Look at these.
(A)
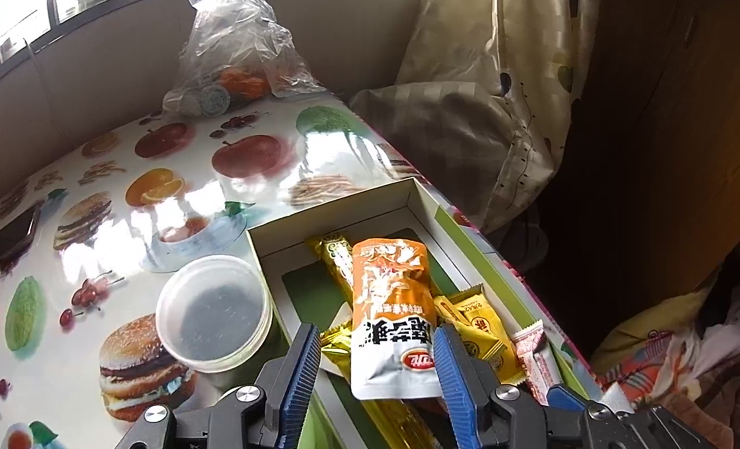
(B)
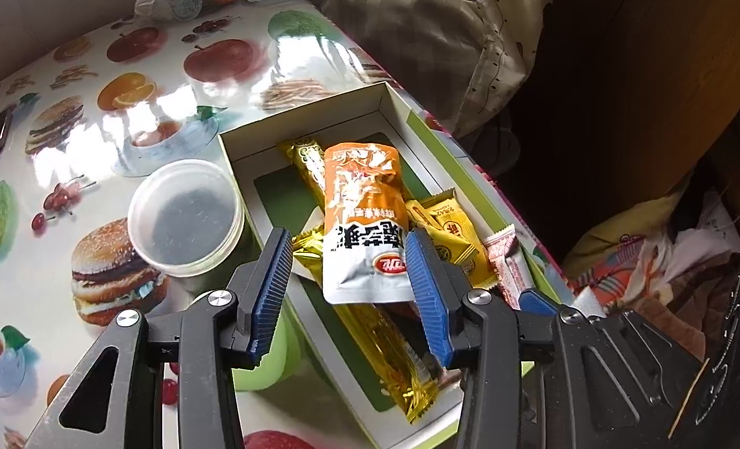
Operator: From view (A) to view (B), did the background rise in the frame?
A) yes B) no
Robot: A) yes
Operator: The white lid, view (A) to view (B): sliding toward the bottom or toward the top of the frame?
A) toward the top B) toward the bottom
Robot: A) toward the top
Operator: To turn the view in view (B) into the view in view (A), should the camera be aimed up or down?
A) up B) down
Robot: A) up
